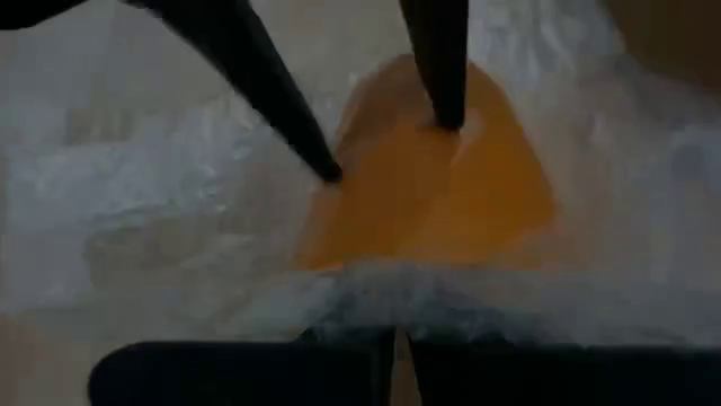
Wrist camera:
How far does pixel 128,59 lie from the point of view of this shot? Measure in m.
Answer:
0.237 meters
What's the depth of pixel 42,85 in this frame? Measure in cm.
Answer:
21.9 centimeters
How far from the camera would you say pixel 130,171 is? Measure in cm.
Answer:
18.3 centimeters
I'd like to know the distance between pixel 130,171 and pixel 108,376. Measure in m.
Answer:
0.178 meters
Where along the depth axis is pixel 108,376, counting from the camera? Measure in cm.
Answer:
3.4 centimeters
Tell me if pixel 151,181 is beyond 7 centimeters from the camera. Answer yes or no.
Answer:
Yes
